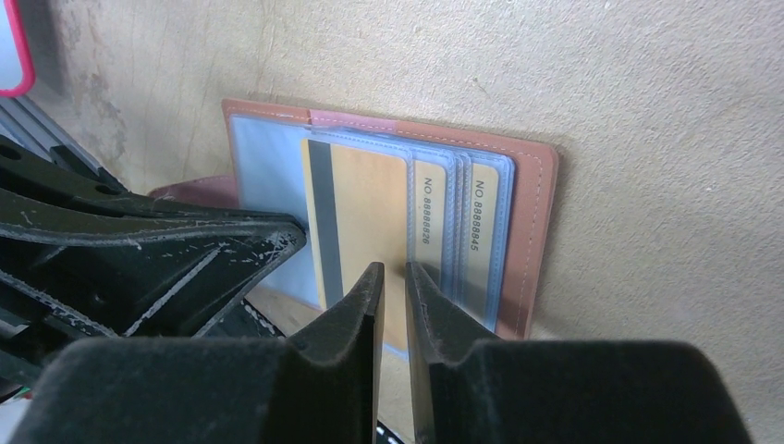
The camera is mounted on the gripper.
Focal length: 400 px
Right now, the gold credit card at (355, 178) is 52 mm from the gripper tips.
